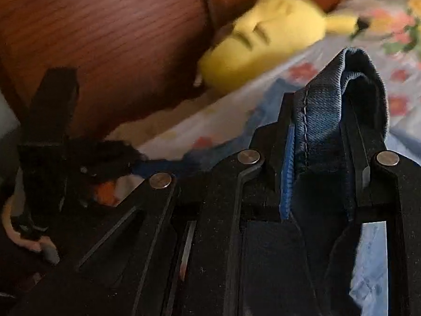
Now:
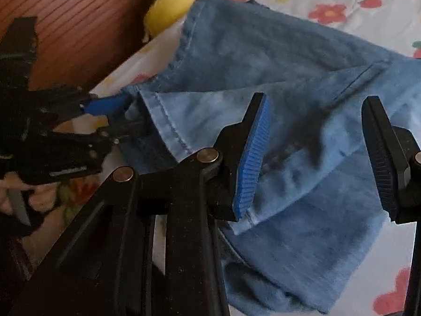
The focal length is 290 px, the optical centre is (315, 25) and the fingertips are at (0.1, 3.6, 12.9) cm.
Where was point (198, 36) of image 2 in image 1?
[272, 115]
